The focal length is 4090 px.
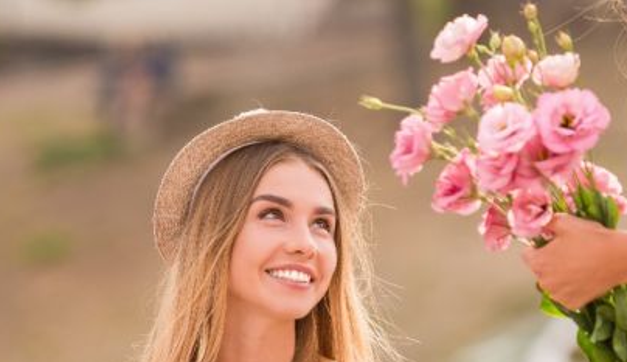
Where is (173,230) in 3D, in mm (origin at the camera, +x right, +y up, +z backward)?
(-268, -95, -7813)

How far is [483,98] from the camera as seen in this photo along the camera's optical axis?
6388mm

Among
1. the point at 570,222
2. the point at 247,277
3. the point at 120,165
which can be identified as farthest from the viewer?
the point at 120,165

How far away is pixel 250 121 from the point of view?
7680mm

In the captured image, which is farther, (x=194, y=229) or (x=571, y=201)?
(x=194, y=229)

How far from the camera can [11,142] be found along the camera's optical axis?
50467 millimetres

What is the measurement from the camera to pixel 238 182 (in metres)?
7.60

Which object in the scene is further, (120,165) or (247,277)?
(120,165)

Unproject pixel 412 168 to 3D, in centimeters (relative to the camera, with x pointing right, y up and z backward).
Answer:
(15, 2, -639)

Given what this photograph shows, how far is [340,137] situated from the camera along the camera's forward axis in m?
7.66

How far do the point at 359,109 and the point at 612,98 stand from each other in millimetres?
4287

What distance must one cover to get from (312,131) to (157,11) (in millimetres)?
52881

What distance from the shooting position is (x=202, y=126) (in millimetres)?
48477

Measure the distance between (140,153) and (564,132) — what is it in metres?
42.7

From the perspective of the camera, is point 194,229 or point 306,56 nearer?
point 194,229

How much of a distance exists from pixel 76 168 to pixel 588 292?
139 feet

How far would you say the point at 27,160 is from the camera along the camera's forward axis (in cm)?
4925

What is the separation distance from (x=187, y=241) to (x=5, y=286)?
36.2m

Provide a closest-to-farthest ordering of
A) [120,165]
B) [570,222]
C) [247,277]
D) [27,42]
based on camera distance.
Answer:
[570,222], [247,277], [120,165], [27,42]

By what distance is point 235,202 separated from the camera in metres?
7.56

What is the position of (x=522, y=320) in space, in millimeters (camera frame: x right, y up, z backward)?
(1856, -1242, -36348)

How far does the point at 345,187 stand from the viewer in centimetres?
775

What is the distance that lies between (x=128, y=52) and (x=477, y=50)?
4438 centimetres
